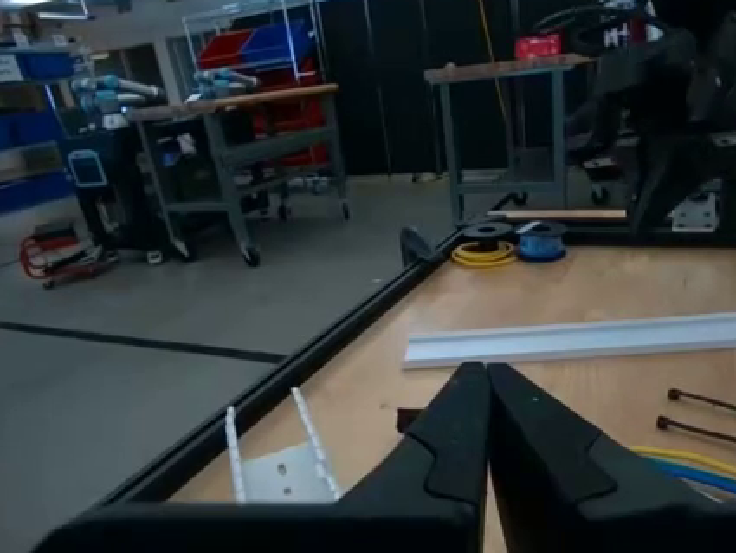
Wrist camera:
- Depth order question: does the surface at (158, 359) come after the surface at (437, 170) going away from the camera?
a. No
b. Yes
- a
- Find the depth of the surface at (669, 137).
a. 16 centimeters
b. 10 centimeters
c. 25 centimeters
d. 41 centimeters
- d
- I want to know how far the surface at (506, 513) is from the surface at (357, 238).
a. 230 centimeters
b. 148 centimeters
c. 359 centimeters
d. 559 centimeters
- c
